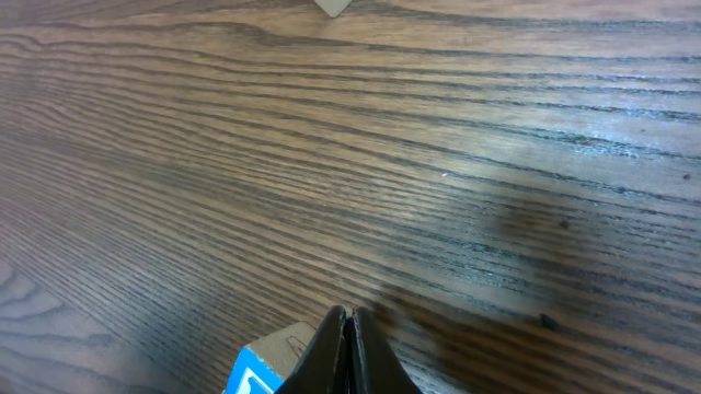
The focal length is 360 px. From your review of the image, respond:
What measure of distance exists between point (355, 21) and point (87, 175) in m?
0.174

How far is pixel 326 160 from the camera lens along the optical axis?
12.8 centimetres

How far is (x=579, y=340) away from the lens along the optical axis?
0.090 metres

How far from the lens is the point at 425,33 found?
0.114 metres

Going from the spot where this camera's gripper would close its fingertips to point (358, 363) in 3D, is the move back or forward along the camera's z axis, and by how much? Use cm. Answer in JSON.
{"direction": "back", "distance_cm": 2.8}

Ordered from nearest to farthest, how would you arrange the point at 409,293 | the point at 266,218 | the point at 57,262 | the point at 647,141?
the point at 647,141
the point at 409,293
the point at 266,218
the point at 57,262

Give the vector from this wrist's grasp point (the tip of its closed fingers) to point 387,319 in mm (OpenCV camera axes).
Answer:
(13, 5, 18)

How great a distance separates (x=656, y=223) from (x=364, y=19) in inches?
4.15

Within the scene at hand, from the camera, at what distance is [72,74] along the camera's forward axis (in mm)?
214

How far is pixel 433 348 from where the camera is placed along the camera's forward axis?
0.106 meters

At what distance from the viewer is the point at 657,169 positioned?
0.279 feet

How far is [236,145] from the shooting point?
148 millimetres

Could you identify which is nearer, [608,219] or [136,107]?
[608,219]

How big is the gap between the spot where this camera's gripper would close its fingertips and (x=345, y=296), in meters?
0.026

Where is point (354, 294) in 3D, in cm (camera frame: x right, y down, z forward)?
(0.2, 3.3, 11.9)

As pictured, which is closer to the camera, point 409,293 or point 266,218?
point 409,293

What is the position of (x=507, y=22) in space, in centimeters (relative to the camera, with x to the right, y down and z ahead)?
(4.7, -5.1, 10.3)

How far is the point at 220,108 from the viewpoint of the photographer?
15.4 centimetres

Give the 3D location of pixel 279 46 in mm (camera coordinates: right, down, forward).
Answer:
(-27, -60, 142)

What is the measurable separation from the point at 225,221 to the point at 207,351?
0.180 feet

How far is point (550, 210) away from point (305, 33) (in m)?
0.106

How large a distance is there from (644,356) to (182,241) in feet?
0.539

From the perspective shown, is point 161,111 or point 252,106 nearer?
point 252,106

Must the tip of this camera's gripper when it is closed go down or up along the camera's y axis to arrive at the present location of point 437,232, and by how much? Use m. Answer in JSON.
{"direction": "up", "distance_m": 0.024}

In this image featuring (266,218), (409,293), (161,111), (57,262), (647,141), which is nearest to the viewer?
(647,141)

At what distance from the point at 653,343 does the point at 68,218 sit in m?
0.265

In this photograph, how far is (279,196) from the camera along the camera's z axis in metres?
0.136
